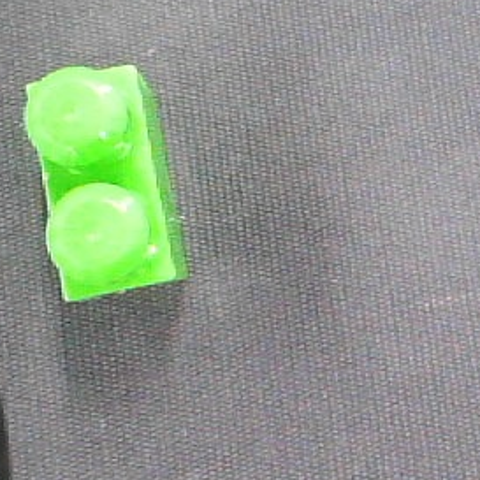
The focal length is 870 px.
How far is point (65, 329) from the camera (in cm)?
26.8
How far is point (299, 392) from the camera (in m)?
0.268
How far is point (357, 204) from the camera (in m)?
0.276
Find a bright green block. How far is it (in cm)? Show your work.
Location: (92, 120)
Endpoints: (80, 68), (123, 289)
Size in the image = √((123 − 80)² + (289 − 68)²) = 225 px
True size ≈ 5.9 cm
Distance from the camera = focal length × true size ÷ size in the image = 870 × 5.9 ÷ 225 = 22.8 cm
